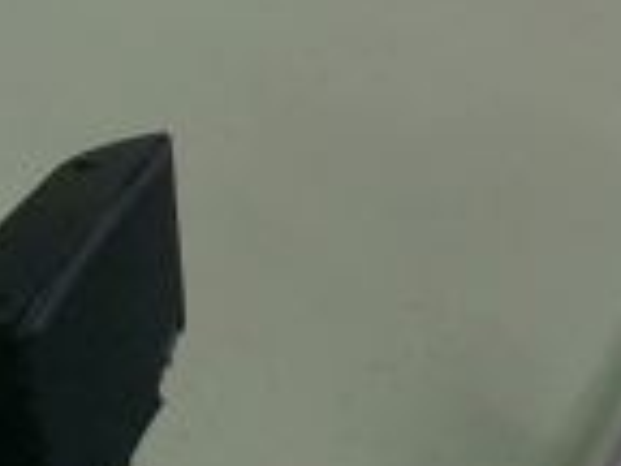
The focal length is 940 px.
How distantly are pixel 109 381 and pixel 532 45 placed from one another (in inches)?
5.18

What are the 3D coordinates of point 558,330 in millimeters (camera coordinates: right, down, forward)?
(40, 15, 149)

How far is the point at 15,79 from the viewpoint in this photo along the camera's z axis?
0.186 metres

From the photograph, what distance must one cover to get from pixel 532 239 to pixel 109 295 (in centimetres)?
9.6

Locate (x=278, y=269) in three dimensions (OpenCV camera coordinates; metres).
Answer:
(-0.005, 0.006, 0.158)

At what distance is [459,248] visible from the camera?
0.520 feet

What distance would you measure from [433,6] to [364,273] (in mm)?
67

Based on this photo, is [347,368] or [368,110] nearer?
[347,368]

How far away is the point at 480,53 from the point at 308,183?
0.047 metres

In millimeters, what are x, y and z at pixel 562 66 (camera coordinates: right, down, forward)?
(51, -33, 182)

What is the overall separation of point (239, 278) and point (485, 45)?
0.233 ft

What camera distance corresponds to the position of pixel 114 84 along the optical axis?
0.184 metres

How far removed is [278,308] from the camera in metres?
0.154

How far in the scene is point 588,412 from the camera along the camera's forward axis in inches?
5.48

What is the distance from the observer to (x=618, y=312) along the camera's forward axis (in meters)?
0.149

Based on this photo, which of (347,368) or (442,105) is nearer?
(347,368)

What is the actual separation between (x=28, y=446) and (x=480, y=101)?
12.7cm

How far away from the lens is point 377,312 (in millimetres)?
152

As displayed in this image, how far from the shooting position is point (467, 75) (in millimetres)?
181

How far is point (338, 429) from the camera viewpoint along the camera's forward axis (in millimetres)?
141
